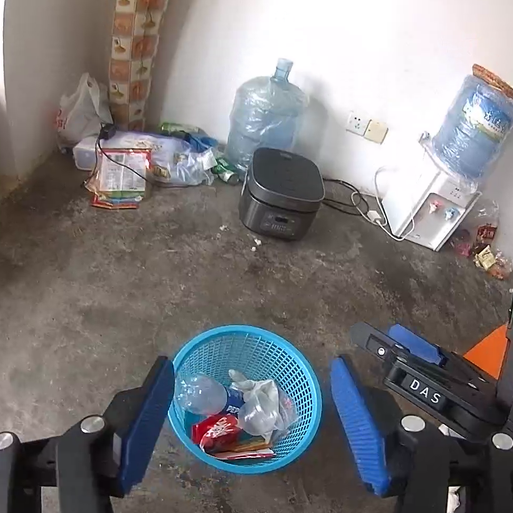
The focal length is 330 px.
If the lens is focused on the dark rice cooker, should I tell the photographer to turn the focus nearer or farther to sharpen the red wrapper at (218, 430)?
=> nearer
Sweeping upward from the bottom border of the picture, would the dark rice cooker be reached before the red wrapper?
=> no
